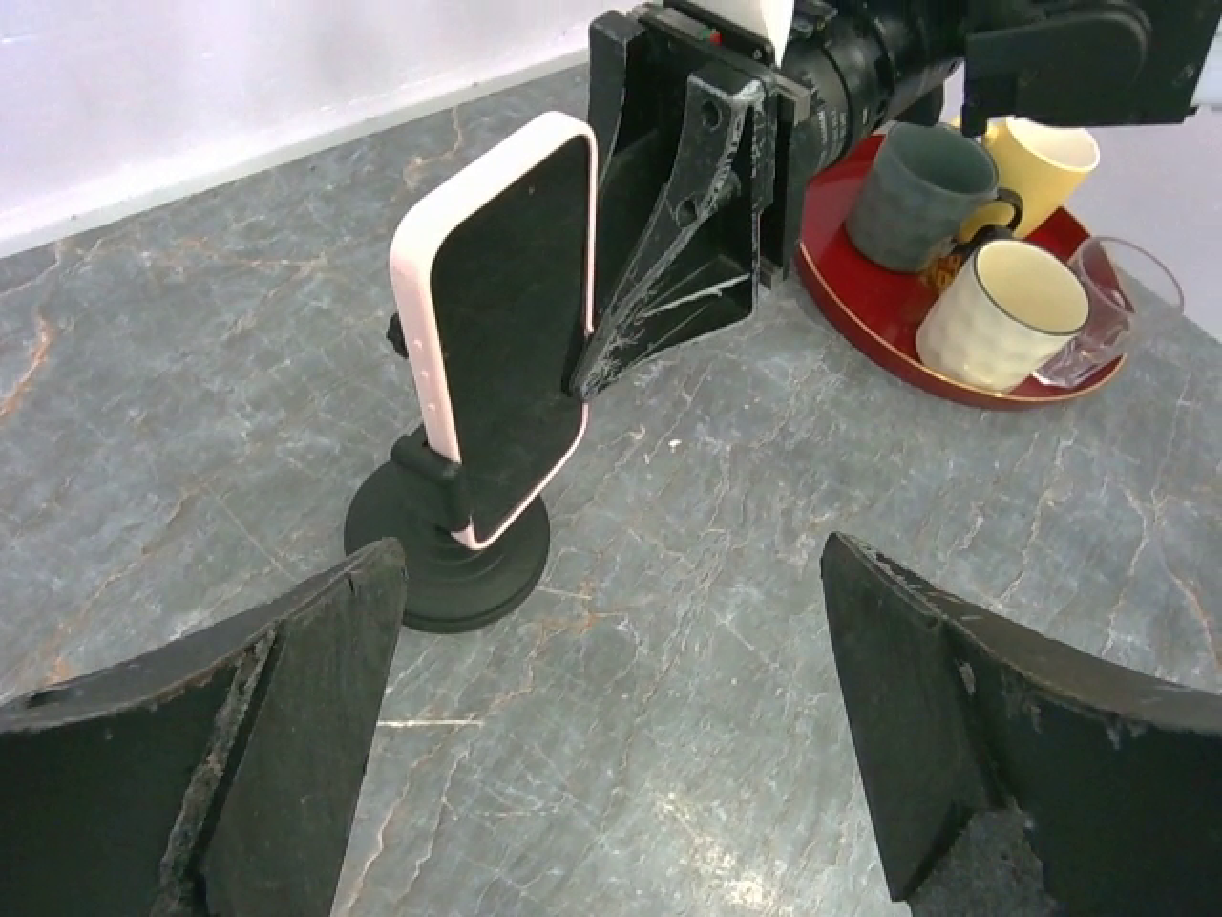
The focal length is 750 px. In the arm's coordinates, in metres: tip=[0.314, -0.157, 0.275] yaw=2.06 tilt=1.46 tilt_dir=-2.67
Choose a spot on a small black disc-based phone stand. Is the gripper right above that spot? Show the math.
Small black disc-based phone stand: pixel (413, 501)
Where the gripper would land: (532, 787)
Gap right in the picture ≈ -0.055 m
Gap up in the picture ≈ 0.062 m
Picture right, in the arm's axes = (cos(yaw), sin(yaw)) = (cos(2.06), sin(2.06)) = (-0.470, 0.883)
Picture up, in the arm's axes = (-sin(yaw), cos(yaw)) = (-0.883, -0.470)
Move = gap right * picture right + gap up * picture up = -0.055 * (-0.470, 0.883) + 0.062 * (-0.883, -0.470) = (-0.029, -0.078) m
New position = tip + move = (0.314, -0.157) + (-0.029, -0.078) = (0.285, -0.235) m
Distance to move = sqrt((-0.029)^2 + (-0.078)^2) = 0.083 m
Lined up (within 0.02 m)? 0.083 >= 0.02, so no
